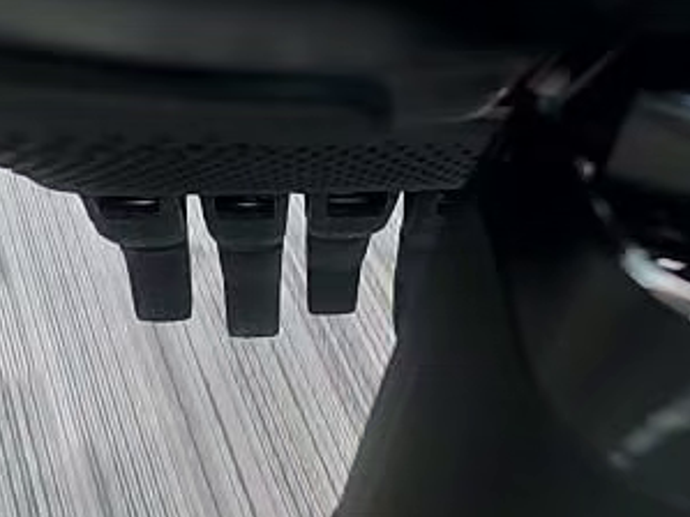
### Which one is closer to the lens, pixel x=354, y=139 or pixel x=169, y=501, in this image?
Pixel x=354, y=139.

### Find the distance between pixel x=146, y=416 and the camera.
50.9 cm.

### Are the camera and pixel x=49, y=220 separated by more than 100 cm? Write 1 for yes and 0 for no.
0

### Camera distance of pixel x=178, y=68?
6.1 cm.

### Find the depth of pixel x=358, y=474.
8.2 cm.

### From the camera, how far is pixel x=411, y=460?
7.1 cm.

### Estimate the real-world distance between pixel x=49, y=220 and pixel x=146, y=416.
18.7 cm.

